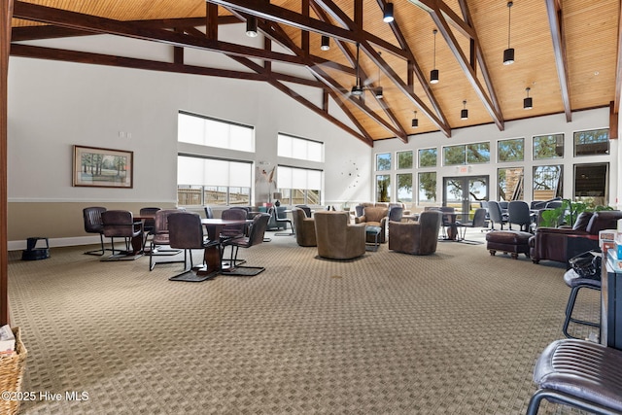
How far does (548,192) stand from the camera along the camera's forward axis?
36.4ft

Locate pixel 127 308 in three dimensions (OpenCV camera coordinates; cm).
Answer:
(-178, 98, 317)

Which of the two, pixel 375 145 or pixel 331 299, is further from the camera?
pixel 375 145

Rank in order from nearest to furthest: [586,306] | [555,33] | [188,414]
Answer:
1. [188,414]
2. [586,306]
3. [555,33]

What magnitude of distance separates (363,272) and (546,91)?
929cm

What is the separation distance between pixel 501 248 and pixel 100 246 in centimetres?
845

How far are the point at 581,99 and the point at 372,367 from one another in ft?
39.1

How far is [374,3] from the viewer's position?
26.6 feet

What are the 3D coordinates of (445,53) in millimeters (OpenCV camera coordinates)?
(3849, -4391, 9328)

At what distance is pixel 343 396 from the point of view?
70.1 inches

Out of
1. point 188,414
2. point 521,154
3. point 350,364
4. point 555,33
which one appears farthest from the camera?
point 521,154

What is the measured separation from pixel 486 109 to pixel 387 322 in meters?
11.0

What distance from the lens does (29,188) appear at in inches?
259

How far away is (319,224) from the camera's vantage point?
5.86 m

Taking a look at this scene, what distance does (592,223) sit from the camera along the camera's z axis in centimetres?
454

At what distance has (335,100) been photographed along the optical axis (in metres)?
13.1

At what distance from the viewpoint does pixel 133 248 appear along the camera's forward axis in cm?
610

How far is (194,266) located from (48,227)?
4161 millimetres

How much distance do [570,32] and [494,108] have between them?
3.17m

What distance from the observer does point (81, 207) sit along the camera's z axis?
7.22m

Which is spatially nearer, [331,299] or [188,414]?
[188,414]

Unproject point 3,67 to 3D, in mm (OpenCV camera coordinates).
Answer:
(-1748, -795, 1854)

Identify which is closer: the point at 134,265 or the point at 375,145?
the point at 134,265
